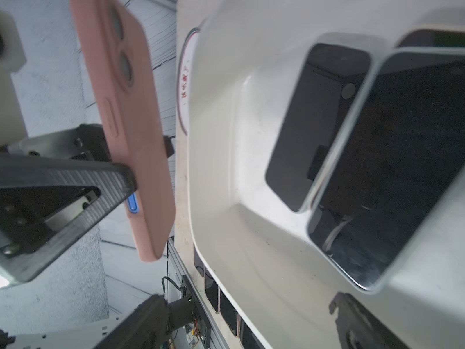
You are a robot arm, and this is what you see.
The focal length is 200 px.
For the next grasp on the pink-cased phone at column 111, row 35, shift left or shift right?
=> Left, judging by the image.
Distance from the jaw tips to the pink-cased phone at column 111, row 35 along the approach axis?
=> Roughly 5.6 centimeters ahead of the tips.
